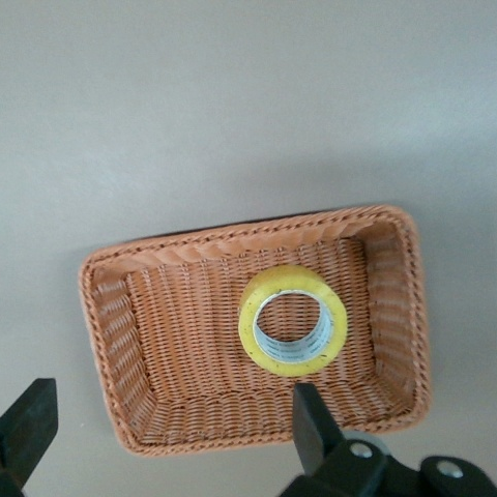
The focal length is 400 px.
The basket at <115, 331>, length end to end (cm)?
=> It measures roughly 34.7 cm.
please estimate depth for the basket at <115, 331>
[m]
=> Looks like 0.453 m.
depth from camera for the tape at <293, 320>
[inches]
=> Estimated at 18.8 in.
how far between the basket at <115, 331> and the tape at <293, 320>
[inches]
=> Around 8.2 in.
